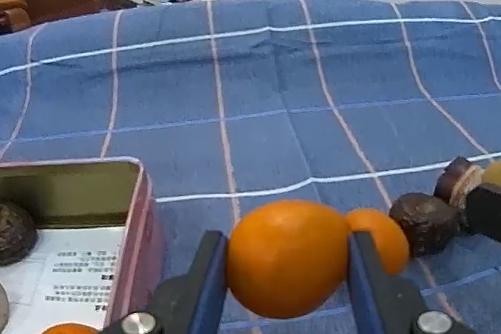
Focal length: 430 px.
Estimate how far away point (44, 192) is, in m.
0.206
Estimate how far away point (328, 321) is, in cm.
17.4
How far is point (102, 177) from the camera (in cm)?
20.3
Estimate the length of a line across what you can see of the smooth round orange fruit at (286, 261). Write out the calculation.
Real size ≈ 3.3 cm
Edge pixels: (284, 318), (289, 200)
Size in the image = sqrt((289 - 284)^2 + (318 - 200)^2) = 118 px
